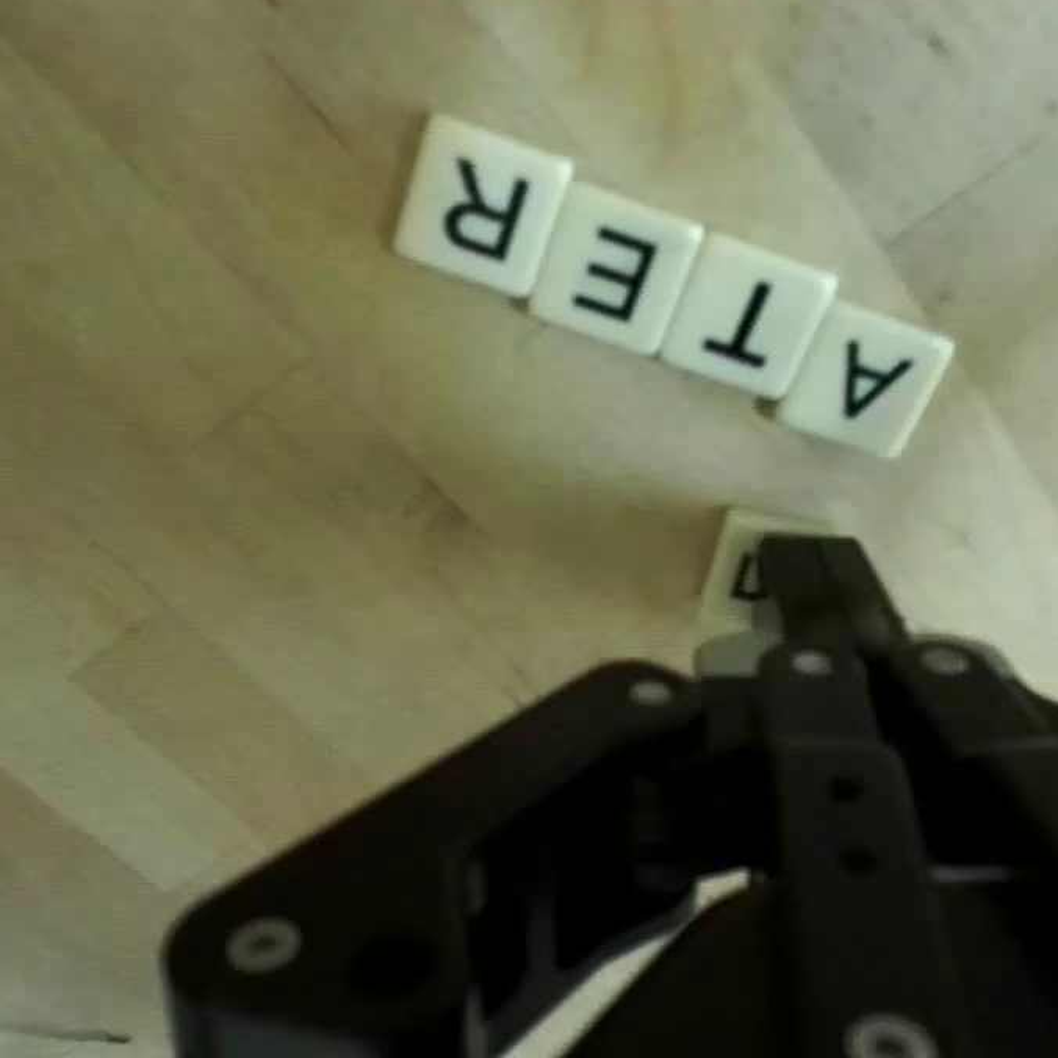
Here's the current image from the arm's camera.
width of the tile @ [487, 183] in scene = 0.019 metres
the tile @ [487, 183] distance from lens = 0.144 metres
